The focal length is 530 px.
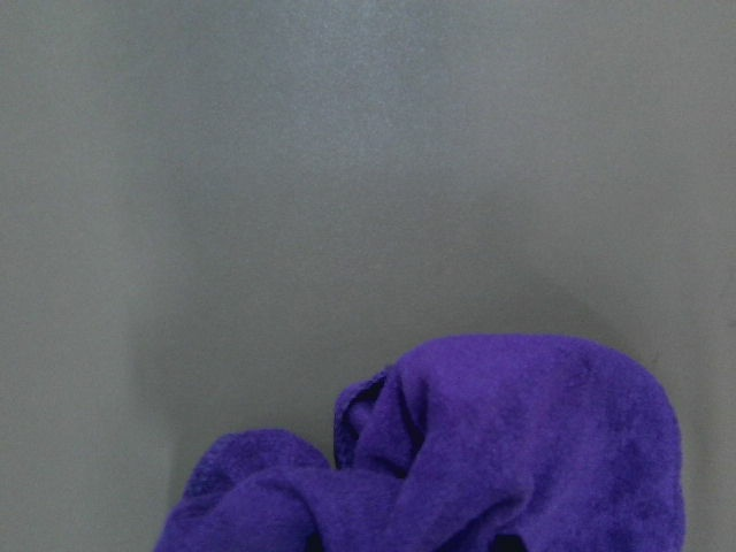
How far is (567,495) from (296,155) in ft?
0.46

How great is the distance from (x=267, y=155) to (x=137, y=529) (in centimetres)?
14.1

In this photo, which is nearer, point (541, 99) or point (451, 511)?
point (451, 511)

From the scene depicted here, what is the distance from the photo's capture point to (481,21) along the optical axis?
0.20 meters

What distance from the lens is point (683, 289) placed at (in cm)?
19.7

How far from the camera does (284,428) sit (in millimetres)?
191

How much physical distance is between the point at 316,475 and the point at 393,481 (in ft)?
0.07

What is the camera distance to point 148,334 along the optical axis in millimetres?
189

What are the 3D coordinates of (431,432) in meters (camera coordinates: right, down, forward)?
(0.017, 0.043, 0.143)

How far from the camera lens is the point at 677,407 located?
0.646ft

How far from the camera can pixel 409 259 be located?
19.3cm

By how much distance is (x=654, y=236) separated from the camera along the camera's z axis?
0.646 ft

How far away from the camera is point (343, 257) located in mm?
192

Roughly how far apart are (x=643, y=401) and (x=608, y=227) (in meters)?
0.07

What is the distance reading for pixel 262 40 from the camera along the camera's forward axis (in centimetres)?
19.1

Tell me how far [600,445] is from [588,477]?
10mm

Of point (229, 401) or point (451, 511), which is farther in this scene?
point (229, 401)

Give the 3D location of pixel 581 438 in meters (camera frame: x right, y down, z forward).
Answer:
(0.062, 0.048, 0.157)

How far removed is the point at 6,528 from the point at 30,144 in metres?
0.14

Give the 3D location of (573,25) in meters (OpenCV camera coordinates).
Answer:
(0.075, -0.092, 0.196)
